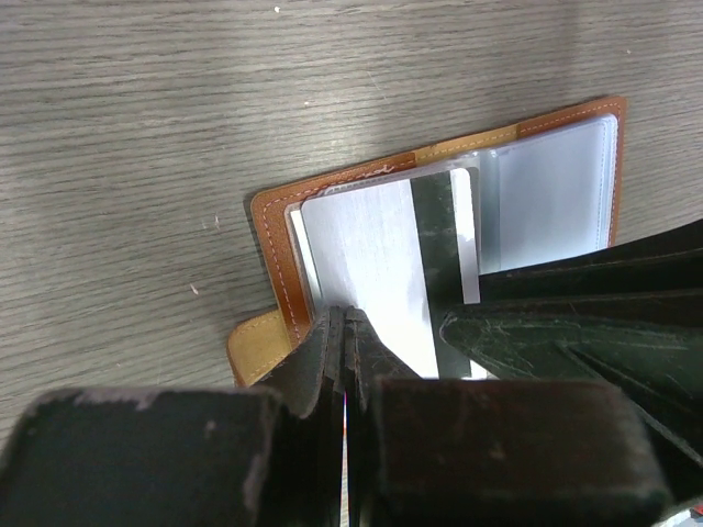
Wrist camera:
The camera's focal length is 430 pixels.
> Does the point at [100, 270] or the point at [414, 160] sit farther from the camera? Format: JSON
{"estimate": "point at [414, 160]"}
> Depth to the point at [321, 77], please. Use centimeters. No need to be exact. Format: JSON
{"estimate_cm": 13}
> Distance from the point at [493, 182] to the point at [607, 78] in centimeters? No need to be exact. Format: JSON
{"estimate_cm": 7}
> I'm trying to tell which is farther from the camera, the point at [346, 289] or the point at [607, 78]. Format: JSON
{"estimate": "point at [607, 78]"}
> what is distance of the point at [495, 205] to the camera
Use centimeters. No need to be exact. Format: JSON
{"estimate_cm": 16}
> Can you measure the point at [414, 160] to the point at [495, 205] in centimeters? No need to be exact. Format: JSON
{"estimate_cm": 4}
